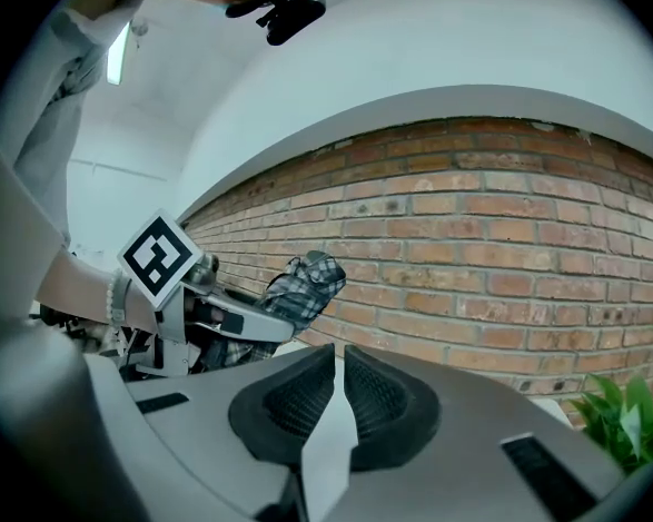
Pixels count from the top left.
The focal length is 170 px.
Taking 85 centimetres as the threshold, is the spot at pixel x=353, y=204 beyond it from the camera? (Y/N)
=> N.
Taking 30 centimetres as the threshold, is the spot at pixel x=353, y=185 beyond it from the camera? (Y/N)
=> Y.
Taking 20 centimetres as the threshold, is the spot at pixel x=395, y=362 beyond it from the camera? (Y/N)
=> N.
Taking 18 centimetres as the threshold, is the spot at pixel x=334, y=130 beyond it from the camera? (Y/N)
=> Y.
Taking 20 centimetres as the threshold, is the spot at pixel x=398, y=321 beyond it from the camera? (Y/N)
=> Y.
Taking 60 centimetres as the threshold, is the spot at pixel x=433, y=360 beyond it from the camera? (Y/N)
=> N.
